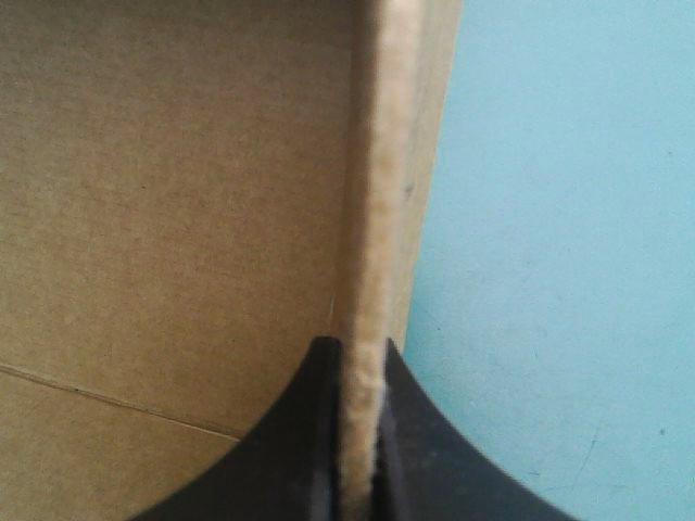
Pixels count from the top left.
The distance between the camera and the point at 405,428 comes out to 8.2cm.
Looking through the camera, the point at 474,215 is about 34.5cm away.
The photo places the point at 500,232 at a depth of 34.0cm.
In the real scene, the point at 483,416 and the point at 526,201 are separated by 13.5cm, point to point.
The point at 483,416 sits 31.0cm from the camera.
